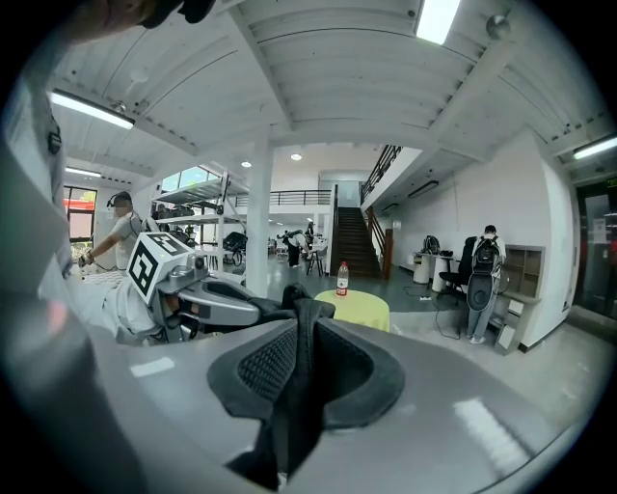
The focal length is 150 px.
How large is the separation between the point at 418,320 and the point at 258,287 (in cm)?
227.1

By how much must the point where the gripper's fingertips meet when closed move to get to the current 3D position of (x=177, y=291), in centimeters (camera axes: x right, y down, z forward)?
(-15.9, 0.4, 3.4)

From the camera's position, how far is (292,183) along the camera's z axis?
6.673 m

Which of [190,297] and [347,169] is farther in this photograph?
[347,169]

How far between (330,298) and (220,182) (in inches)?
66.25

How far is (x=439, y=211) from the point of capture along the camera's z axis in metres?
2.813

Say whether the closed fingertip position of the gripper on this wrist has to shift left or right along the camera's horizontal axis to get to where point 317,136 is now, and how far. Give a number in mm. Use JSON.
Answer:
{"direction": "right", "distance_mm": 100}

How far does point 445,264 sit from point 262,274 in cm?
330.6

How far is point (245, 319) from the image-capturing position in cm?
14.9

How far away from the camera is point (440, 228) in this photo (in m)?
2.801

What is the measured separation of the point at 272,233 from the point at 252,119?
5.860m

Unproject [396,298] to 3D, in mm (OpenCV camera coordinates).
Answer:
(1482, 907, 2229)

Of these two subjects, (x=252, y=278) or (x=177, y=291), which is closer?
(x=177, y=291)

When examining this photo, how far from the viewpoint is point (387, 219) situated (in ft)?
20.317

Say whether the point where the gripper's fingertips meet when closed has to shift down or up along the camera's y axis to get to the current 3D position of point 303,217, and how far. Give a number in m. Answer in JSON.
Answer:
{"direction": "up", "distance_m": 1.396}

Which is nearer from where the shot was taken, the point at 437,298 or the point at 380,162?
the point at 437,298

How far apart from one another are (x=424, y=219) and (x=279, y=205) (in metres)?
6.002

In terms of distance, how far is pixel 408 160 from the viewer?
2.069m

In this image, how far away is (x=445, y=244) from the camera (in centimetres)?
258.2

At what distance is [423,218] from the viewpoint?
3.508 metres

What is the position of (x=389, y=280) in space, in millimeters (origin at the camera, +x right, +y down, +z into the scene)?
(1981, 857, 3343)

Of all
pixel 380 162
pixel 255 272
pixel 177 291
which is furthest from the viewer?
pixel 380 162

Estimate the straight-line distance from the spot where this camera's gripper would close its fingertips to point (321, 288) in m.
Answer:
2.638

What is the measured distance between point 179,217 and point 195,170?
19.352 ft

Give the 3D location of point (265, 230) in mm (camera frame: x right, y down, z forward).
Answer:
(-626, -221, 1964)

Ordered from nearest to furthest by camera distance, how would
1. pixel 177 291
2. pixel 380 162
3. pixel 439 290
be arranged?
1. pixel 177 291
2. pixel 439 290
3. pixel 380 162

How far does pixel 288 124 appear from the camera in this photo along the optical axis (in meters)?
1.562
